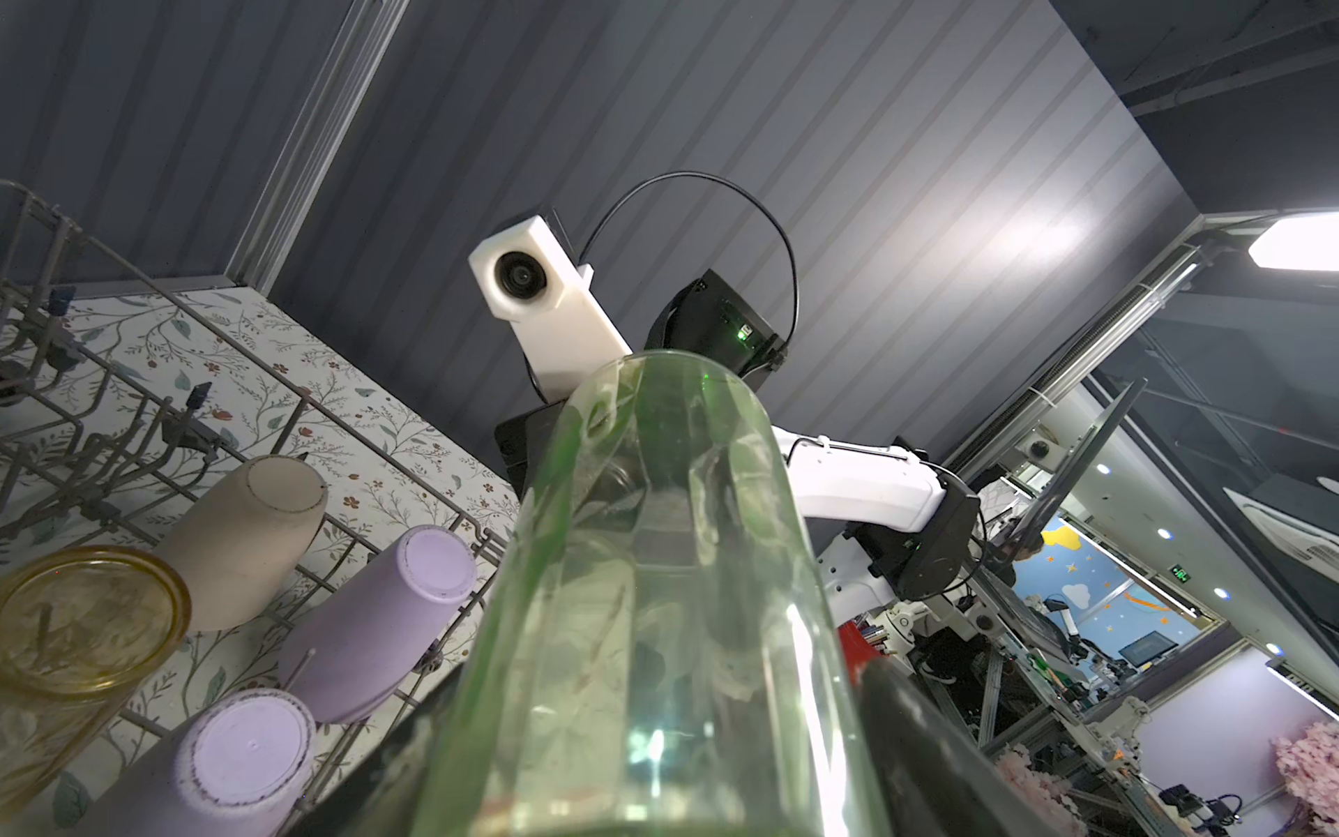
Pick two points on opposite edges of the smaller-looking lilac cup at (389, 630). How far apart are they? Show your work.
Actual size ≈ 7.2 cm
Edges: (344, 583), (418, 660)
Size in pixels = √((418 - 344)² + (660 - 583)²) = 107 px
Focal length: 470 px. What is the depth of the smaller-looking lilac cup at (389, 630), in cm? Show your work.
Depth = focal length × actual size / size in pixels = 470 × 7.2 / 107 = 31.6 cm
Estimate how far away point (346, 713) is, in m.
0.34
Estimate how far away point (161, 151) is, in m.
0.50
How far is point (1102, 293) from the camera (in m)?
0.68
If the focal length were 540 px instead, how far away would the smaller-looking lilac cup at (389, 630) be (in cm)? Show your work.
Depth = focal length × actual size / size in pixels = 540 × 7.2 / 107 = 36.3 cm
